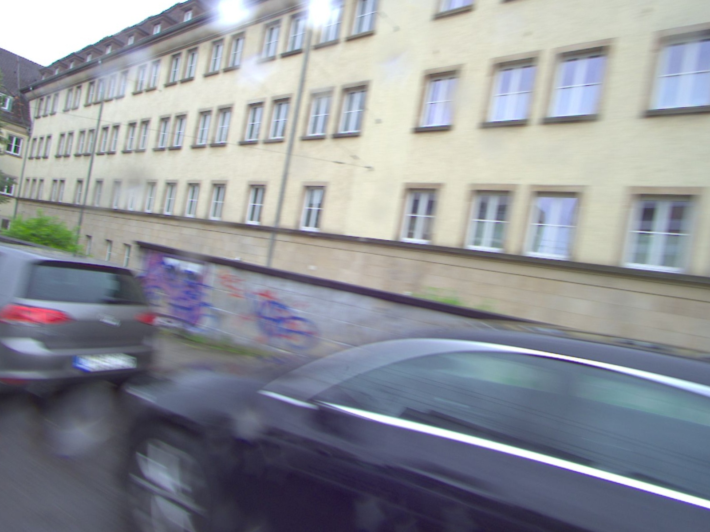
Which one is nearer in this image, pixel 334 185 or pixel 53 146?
pixel 334 185

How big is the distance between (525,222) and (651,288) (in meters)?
3.46

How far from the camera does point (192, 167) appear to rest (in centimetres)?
2384

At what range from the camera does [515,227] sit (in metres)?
12.9

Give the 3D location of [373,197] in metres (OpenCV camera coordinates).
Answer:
(0.68, -2.41, 16.09)

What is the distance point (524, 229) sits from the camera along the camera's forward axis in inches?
499

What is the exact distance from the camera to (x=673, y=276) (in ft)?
33.8

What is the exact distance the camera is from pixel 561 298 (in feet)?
38.9

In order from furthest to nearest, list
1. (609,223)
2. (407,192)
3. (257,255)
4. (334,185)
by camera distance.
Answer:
(257,255)
(334,185)
(407,192)
(609,223)

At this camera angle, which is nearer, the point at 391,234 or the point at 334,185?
the point at 391,234

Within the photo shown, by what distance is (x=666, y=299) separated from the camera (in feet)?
34.5

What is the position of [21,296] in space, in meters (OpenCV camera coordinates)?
(-2.87, 0.25, 3.67)

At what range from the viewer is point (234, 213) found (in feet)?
69.2

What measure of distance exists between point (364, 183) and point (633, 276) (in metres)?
9.05

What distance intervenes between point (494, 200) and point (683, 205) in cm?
482

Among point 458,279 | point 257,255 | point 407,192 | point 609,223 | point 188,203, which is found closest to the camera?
point 609,223

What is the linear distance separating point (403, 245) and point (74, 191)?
101 feet

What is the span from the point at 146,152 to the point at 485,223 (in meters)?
22.6

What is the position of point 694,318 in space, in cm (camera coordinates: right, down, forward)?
(770, 116, 1016)

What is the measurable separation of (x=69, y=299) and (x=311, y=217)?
15.9 m

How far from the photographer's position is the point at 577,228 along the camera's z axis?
11879mm

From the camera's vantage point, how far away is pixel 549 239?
12388 mm

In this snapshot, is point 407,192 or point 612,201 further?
point 407,192
